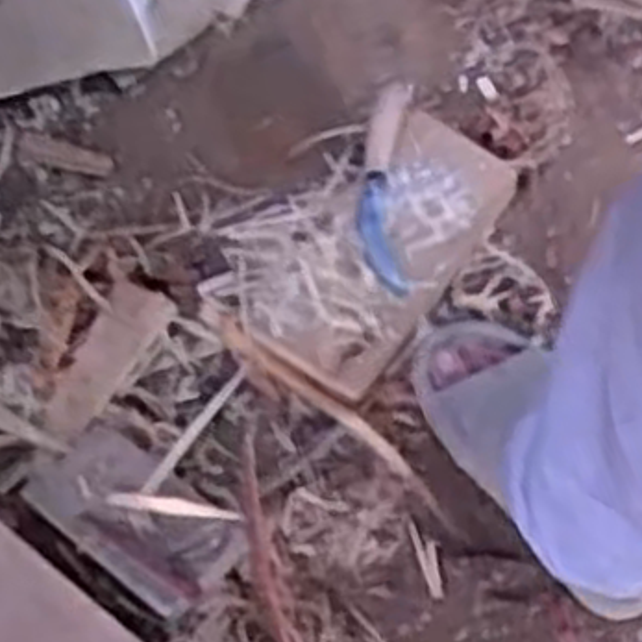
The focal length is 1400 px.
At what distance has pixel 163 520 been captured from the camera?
1171mm

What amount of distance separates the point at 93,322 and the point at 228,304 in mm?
124

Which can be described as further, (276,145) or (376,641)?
(276,145)

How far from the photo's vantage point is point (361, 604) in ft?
3.922

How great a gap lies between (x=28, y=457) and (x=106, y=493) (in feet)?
0.342

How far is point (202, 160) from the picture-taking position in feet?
4.551

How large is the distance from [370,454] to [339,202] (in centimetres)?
24.4

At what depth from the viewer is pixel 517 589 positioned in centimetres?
117.7

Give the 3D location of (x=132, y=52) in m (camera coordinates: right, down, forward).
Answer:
(-0.195, -0.278, 1.458)

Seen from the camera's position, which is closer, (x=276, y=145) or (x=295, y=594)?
(x=295, y=594)

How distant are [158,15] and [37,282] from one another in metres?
0.323

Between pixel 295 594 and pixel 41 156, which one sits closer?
pixel 295 594

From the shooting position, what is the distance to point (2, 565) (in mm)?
1177

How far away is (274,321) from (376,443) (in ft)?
0.458

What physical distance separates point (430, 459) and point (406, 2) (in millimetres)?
500

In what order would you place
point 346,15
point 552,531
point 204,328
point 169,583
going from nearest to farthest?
point 552,531 → point 169,583 → point 204,328 → point 346,15

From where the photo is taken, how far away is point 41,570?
118.2 centimetres

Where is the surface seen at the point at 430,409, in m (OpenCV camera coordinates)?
(0.097, 0.078, 1.242)

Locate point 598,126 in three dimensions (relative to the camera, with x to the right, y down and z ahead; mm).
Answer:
(268, -188, 1327)

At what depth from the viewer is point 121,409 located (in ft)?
4.202

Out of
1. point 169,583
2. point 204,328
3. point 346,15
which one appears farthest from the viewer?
point 346,15

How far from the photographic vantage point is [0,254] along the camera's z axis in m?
1.366

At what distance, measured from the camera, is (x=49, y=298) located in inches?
52.58
